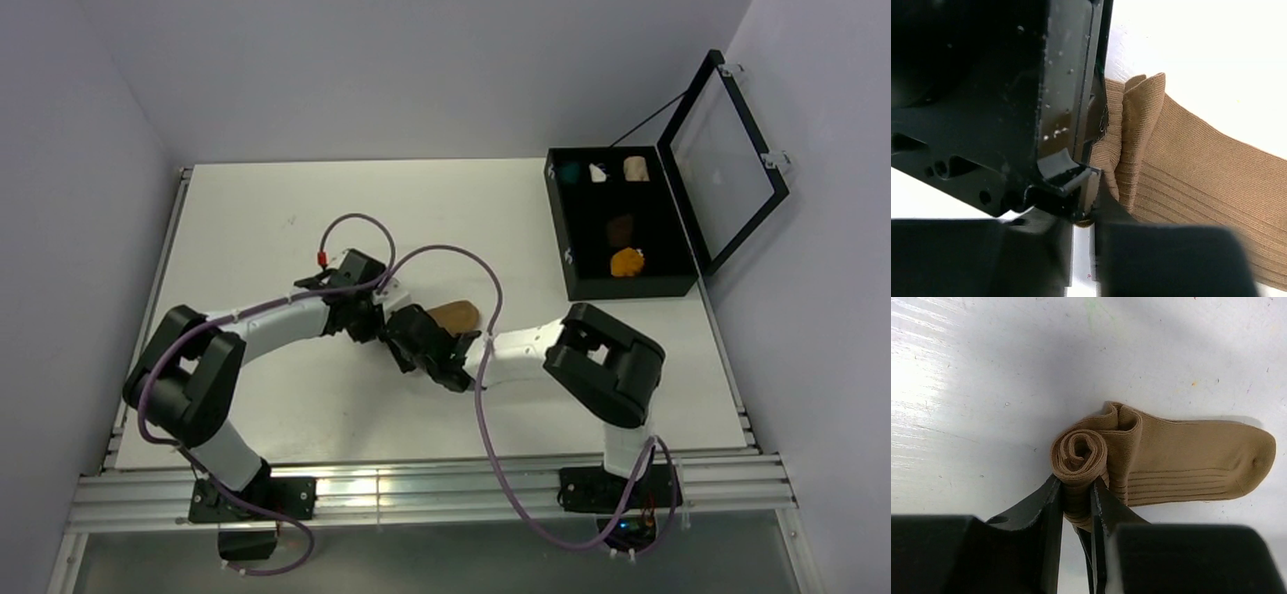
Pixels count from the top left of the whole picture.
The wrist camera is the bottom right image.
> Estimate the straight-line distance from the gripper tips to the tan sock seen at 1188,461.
~103 millimetres
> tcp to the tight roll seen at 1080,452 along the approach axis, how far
~10 millimetres
